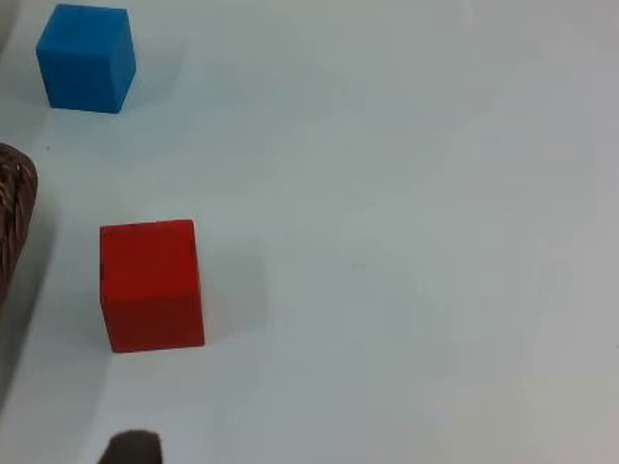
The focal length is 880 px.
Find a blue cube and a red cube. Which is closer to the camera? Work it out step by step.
Blue cube: pixel (86, 57), depth ~ 55.7 cm
Red cube: pixel (151, 286), depth ~ 43.3 cm
Compare the depths: 43.3 < 55.7
Answer: red cube
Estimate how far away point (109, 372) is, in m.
0.460
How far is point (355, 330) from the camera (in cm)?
46.8
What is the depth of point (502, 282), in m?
0.482
